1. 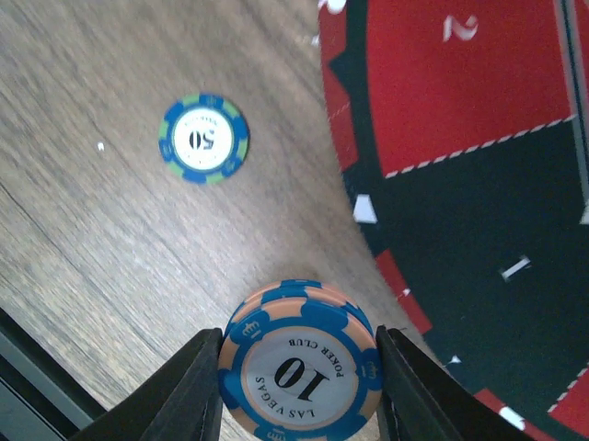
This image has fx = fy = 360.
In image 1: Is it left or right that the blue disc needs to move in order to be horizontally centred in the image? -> right
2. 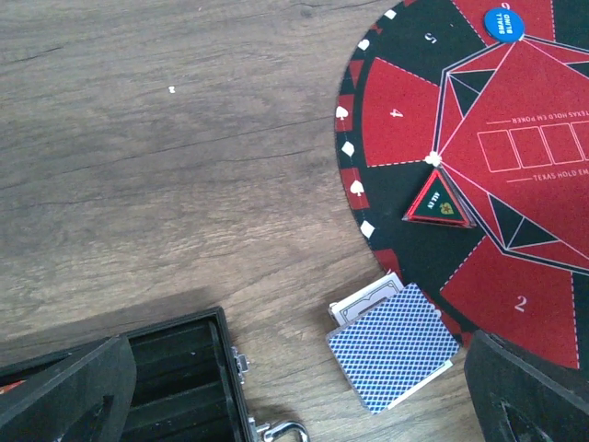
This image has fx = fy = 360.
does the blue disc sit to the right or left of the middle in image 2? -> right
